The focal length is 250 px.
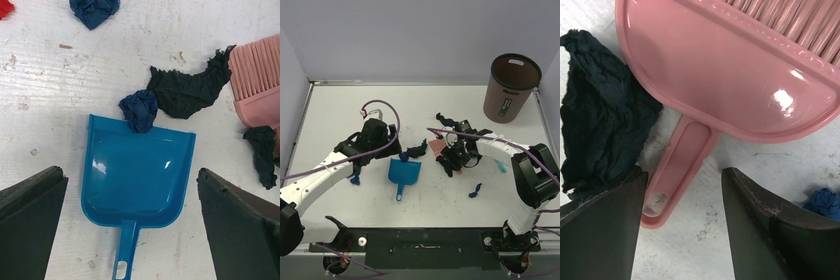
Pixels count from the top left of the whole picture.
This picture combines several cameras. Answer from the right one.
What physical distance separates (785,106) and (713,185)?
0.06 m

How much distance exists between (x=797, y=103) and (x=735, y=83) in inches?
1.31

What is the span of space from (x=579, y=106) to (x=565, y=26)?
0.128ft

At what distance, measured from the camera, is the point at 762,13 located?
0.367 ft

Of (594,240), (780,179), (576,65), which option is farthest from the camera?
(780,179)

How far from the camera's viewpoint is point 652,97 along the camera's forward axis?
0.413 feet

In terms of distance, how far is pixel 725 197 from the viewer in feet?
0.45

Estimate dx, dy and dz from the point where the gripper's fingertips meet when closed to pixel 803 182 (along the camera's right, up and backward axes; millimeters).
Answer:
(74, -8, -10)

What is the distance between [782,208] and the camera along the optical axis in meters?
0.08

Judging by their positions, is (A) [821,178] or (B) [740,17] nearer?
(B) [740,17]

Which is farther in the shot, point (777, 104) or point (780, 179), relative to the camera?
point (780, 179)

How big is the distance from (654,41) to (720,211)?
11.2 cm

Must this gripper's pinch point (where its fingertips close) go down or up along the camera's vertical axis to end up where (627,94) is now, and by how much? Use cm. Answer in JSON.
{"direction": "up", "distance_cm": 4.0}

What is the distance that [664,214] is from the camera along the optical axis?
0.16 meters

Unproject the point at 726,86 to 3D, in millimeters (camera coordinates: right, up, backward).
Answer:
(13, 26, -125)

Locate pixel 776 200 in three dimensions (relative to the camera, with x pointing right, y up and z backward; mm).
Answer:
(27, -21, -90)

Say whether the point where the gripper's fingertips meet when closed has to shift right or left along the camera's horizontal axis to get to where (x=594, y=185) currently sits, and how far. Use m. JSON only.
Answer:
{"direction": "left", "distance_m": 0.048}

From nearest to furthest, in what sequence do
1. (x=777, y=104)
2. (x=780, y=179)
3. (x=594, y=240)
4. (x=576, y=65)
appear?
(x=594, y=240) < (x=576, y=65) < (x=777, y=104) < (x=780, y=179)

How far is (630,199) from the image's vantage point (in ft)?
0.36

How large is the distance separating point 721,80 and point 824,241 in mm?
91

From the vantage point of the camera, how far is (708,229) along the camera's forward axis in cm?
17.5

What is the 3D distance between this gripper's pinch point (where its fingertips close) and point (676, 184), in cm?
1.0

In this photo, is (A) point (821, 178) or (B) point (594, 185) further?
(A) point (821, 178)

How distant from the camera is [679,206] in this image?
0.17 metres

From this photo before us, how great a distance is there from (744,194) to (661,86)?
0.213ft

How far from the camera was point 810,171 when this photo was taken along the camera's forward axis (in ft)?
0.51

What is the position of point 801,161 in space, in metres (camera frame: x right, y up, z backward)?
(0.060, -0.013, -0.152)
